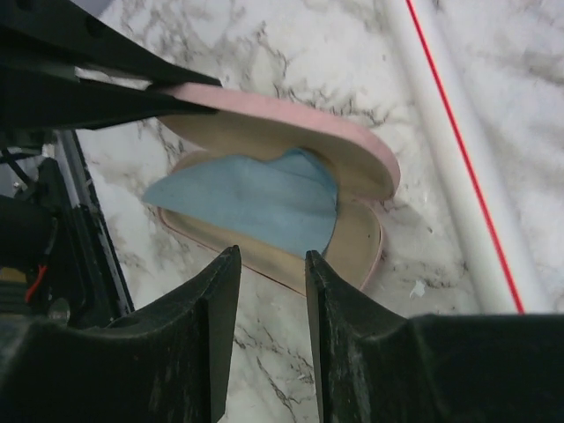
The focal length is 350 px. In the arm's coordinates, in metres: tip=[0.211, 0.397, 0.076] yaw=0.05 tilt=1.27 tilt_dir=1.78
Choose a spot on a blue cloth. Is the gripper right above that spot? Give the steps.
Blue cloth: pixel (278, 202)
Going straight down, the gripper lands at: (323, 280)
Error right in the image ≈ -0.019 m
Error up in the image ≈ 0.046 m
Image right, in the arm's axes = (cos(yaw), sin(yaw)) = (cos(0.05), sin(0.05)) = (0.999, 0.050)
Image up, in the arm's axes = (-sin(yaw), cos(yaw)) = (-0.050, 0.999)
Move = error right · image right + error up · image up = -0.019 · (0.999, 0.050) + 0.046 · (-0.050, 0.999) = (-0.021, 0.045) m
Target = tip + move = (0.211, 0.397) + (-0.021, 0.045) = (0.190, 0.442) m
Distance to move = √((-0.021)² + 0.045²) = 0.050 m
Lined up (within 0.02 m)? 0.050 ≥ 0.02, so no
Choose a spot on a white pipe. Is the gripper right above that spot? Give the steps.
White pipe: pixel (496, 251)
Going straight down, the gripper lands at: (323, 280)
Error right in the image ≈ 0.087 m
Error up in the image ≈ 0.000 m
Image right, in the arm's axes = (cos(yaw), sin(yaw)) = (cos(0.05), sin(0.05)) = (0.999, 0.050)
Image up, in the arm's axes = (-sin(yaw), cos(yaw)) = (-0.050, 0.999)
Move = error right · image right + error up · image up = 0.087 · (0.999, 0.050) + 0.000 · (-0.050, 0.999) = (0.087, 0.004) m
Target = tip + move = (0.211, 0.397) + (0.087, 0.004) = (0.298, 0.401) m
Distance to move = √(0.087² + 0.004²) = 0.087 m
Lined up (within 0.02 m)? 0.087 ≥ 0.02, so no
